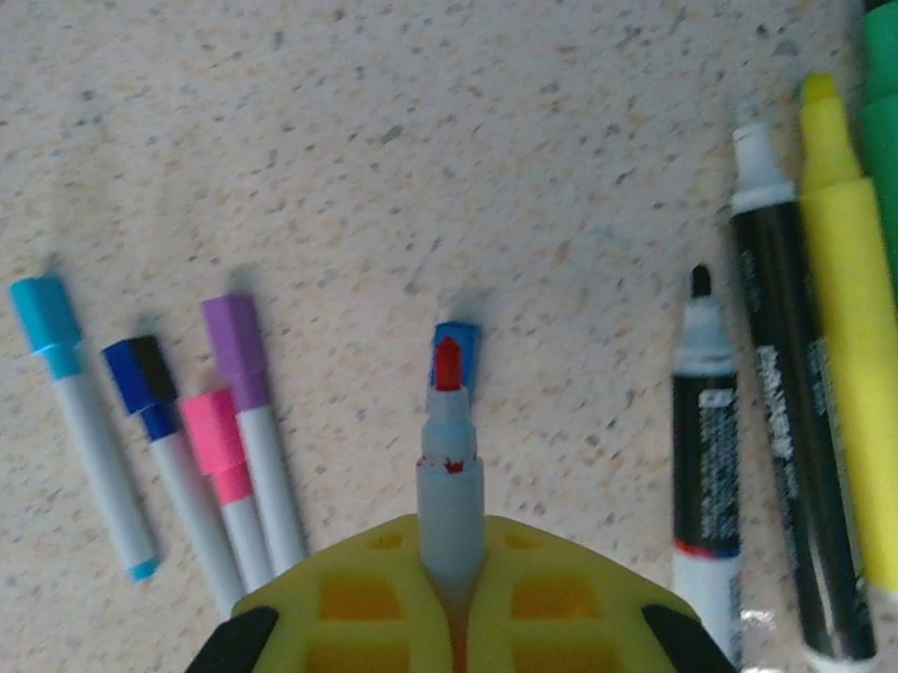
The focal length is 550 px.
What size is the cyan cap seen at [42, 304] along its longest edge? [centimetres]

3.4 cm

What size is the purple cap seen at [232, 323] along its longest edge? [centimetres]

3.4 cm

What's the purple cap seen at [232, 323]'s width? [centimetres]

1.4 cm

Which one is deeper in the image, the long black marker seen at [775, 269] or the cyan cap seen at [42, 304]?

the cyan cap

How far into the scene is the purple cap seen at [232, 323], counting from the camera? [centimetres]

16.0 cm

